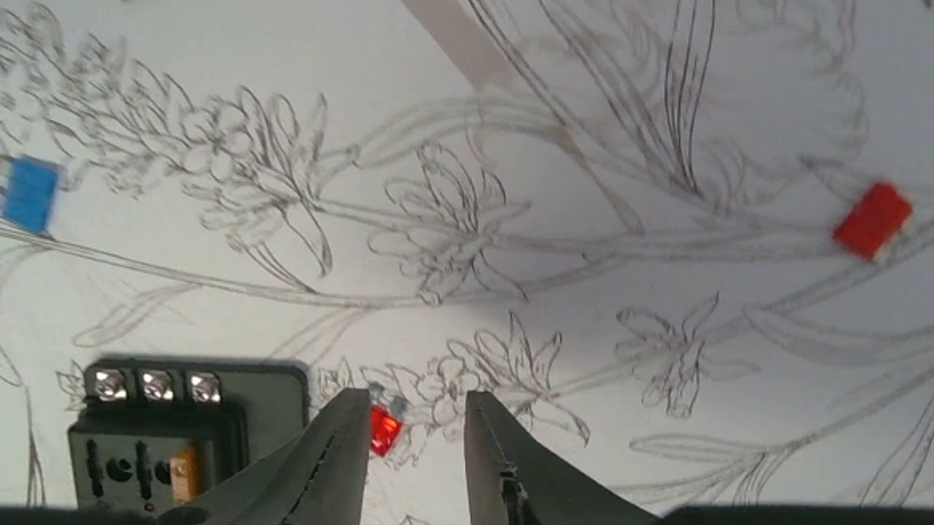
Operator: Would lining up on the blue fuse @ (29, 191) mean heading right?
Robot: Nope.
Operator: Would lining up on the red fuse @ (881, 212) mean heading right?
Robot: Yep.
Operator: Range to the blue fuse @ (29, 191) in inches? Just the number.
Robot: 7.3
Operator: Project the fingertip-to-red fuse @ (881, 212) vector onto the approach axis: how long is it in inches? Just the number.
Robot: 2.2
